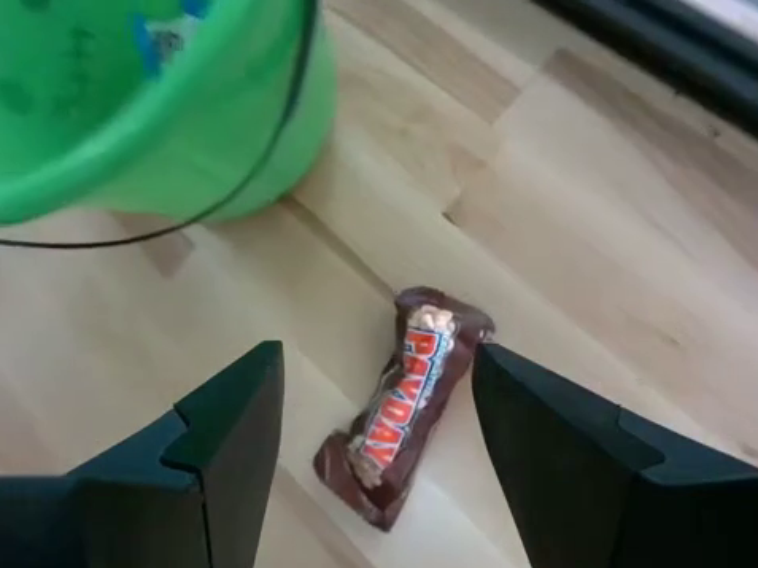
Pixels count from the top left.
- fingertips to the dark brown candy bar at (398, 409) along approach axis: 7.4 centimetres
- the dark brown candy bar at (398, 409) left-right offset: Right by 1.0 centimetres
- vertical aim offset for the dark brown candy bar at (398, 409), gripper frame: Down by 6.0 centimetres
